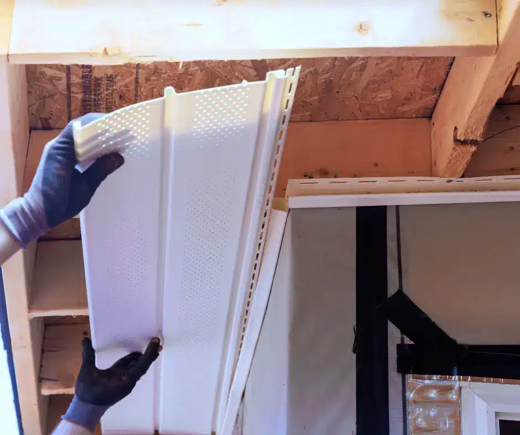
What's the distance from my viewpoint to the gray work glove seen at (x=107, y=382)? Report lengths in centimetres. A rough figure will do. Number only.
117
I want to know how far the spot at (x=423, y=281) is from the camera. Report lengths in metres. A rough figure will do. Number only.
1.17
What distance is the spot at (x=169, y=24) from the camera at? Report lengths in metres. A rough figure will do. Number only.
0.95
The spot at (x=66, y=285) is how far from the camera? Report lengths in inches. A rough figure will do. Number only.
50
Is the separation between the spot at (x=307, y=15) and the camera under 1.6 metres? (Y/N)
Y
